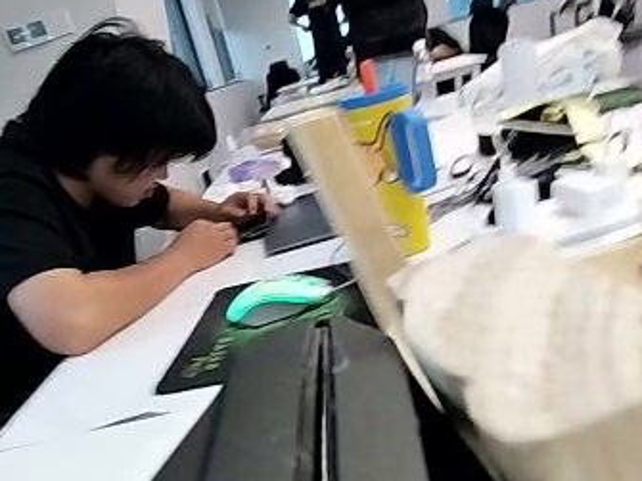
(1) Estimate depth: pixel (104, 343). [mm] Roughly is fine. Reply in plain English.
Solution: Looks like 720 millimetres.
(2) Is pixel (537, 165) less than 400 millimetres from the camera? Return a boolean.
Solution: false
(3) If I drew a straight line from pixel (537, 165) to pixel (593, 368), how long would it be, in mm? Roughly is fine. Reply in plain English.
Solution: roughly 822 millimetres
(4) What's the depth to pixel (60, 424), in mm? Roughly is fine. Reply in plain English.
Solution: It's about 548 millimetres away.
(5) Report the depth value at pixel (593, 368). [mm] Roughly is fine. Reply in plain English.
Solution: The depth is 63 millimetres.
(6) Which object lies further away from the lens, pixel (62, 267) or pixel (188, 386)? Reply in plain English.
Solution: Pixel (62, 267), I'd say.
(7) Give the depth of pixel (183, 355) relative to the camera. [mm] Roughly is fine. Reply in plain English.
Solution: 627 millimetres, roughly.
